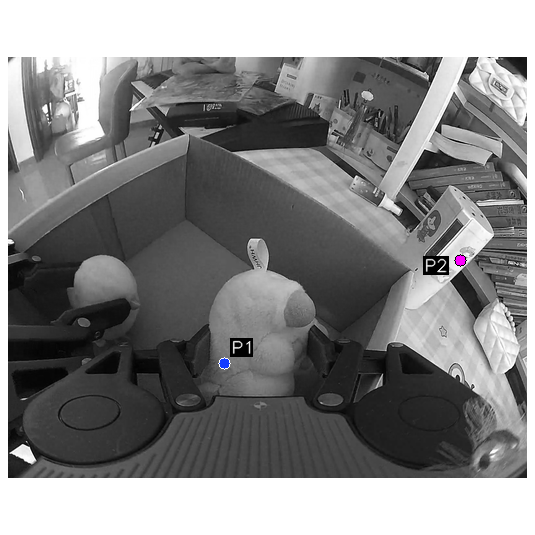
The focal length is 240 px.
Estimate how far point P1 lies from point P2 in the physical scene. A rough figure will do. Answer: 27cm.
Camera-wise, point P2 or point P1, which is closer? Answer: Point P1.
